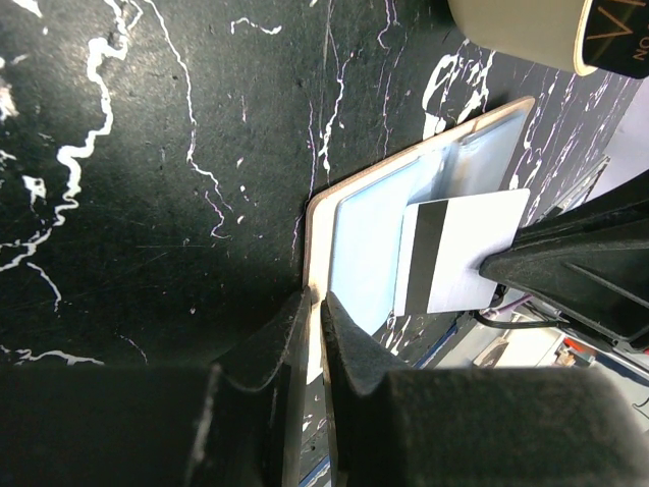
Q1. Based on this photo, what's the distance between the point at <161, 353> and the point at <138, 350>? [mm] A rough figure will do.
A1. It comes to 8 millimeters.

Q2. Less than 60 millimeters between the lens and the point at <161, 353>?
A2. No.

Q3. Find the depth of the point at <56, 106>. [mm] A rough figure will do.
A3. Approximately 63 millimeters.

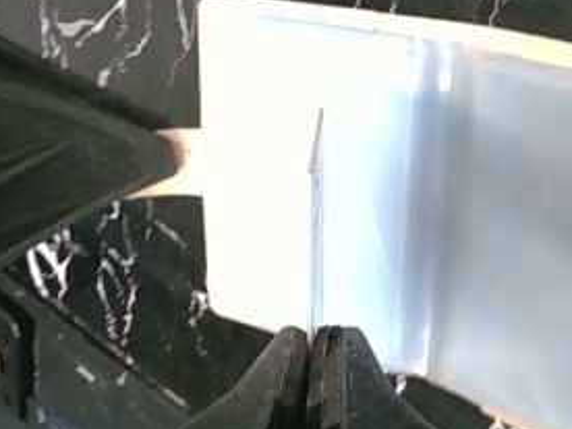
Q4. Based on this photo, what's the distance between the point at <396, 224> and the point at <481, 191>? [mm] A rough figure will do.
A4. It comes to 28 millimeters.

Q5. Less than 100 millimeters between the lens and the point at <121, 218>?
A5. No.

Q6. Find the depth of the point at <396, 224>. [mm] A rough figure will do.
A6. Approximately 225 millimeters.

